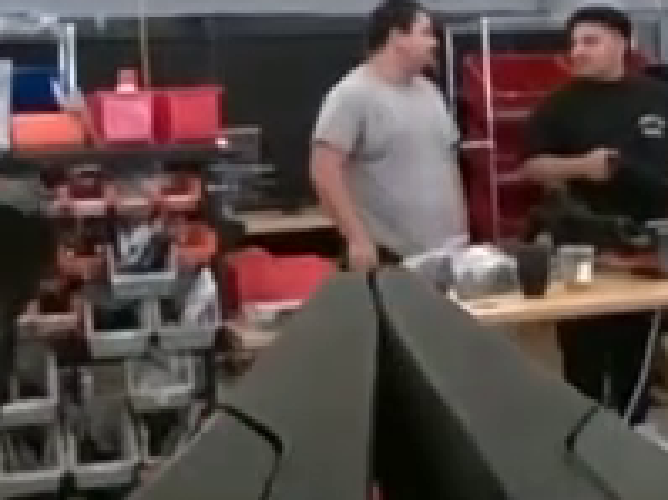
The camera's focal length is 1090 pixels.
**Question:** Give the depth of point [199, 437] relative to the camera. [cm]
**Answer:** 6.8 cm

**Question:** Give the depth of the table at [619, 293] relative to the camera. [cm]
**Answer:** 289.0 cm

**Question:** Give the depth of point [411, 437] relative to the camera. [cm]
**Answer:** 8.6 cm

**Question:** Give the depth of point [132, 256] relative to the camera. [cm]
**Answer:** 245.4 cm

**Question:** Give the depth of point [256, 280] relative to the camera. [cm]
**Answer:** 271.3 cm

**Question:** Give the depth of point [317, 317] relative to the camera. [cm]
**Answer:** 9.3 cm

